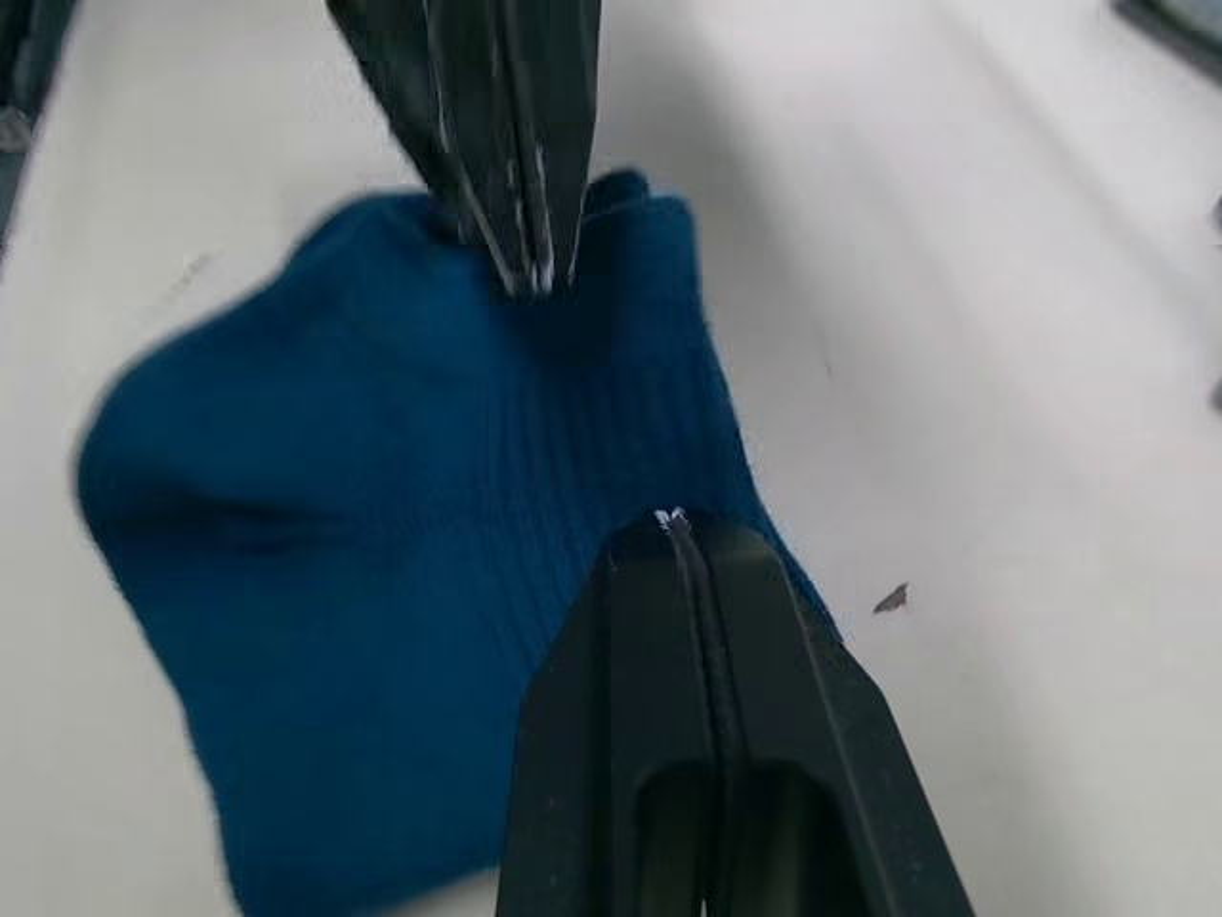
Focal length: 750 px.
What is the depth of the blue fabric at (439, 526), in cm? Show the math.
Physical span ≈ 9.4 cm
Edges: (150, 643), (731, 410)
Span in pixels = √((731 - 150)² + (643 - 410)²) = 626 px
Depth = focal length · physical span / span in pixels = 750 · 9.4 / 626 = 11.3 cm
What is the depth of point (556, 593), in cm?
10.2
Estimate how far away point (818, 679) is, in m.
0.064
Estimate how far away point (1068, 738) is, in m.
0.107
